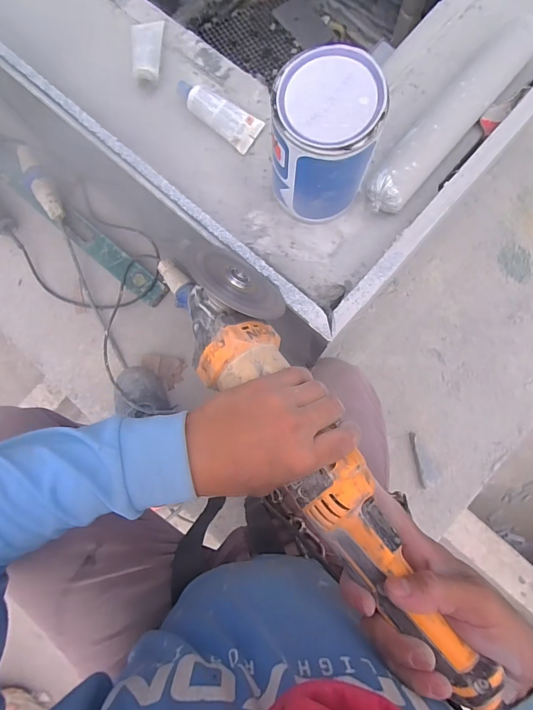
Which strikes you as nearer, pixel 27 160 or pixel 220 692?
pixel 220 692

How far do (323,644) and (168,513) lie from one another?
60.9cm

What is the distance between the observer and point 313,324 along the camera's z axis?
1.225ft

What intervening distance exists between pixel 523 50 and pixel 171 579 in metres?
0.712

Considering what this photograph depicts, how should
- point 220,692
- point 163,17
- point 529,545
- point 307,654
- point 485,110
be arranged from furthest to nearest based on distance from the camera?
point 529,545 → point 163,17 → point 485,110 → point 307,654 → point 220,692

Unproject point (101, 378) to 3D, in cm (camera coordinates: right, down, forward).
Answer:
(-38.3, 5.3, 84.4)

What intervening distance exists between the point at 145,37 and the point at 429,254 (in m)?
0.663

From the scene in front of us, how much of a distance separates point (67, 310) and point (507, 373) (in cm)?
101.0

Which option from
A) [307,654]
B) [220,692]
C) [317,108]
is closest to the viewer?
[220,692]

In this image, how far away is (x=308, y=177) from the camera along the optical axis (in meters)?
0.351

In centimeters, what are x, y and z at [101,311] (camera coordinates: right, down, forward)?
(-38.5, -10.1, 85.2)

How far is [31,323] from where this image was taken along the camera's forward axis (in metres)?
0.869

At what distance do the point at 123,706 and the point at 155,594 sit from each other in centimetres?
21.6

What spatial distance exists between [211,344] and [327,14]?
7.217 ft

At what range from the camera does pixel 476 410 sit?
78.2 cm

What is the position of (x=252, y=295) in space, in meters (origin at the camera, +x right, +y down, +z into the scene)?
(-0.013, -0.056, 0.345)

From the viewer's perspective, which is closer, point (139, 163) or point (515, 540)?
point (139, 163)

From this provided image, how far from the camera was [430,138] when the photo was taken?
15.43 inches

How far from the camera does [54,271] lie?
874mm

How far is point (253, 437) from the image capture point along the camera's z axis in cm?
25.0

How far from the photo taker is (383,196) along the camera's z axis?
15.64 inches

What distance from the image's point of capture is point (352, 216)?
1.408 ft

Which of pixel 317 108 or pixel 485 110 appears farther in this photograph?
pixel 485 110
